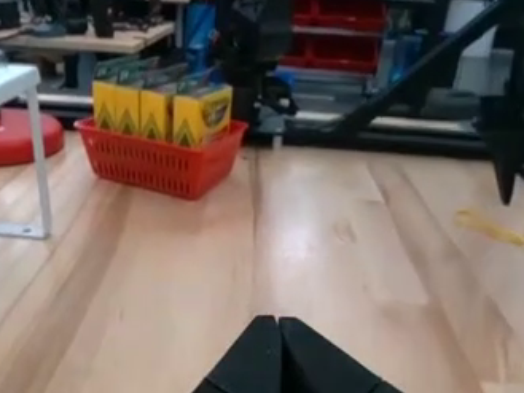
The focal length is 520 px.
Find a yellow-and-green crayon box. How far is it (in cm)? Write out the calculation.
Location: (201, 105)
Opposite edges: (203, 86), (203, 145)
Span in the image = 145 − 86 = 59 px
Physical span ≈ 5.6 cm
Depth = focal length × physical span ÷ span in the image = 520 × 5.6 ÷ 59 = 49.4 cm
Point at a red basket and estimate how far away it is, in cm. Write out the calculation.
Location: (137, 161)
Opposite edges: (89, 157), (232, 161)
Span in the image = √((232 − 89)² + (161 − 157)²) = 143 px
Physical span ≈ 15.1 cm
Depth = focal length × physical span ÷ span in the image = 520 × 15.1 ÷ 143 = 54.9 cm
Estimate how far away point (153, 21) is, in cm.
220.4
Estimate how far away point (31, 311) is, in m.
0.35
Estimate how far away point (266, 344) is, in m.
0.09
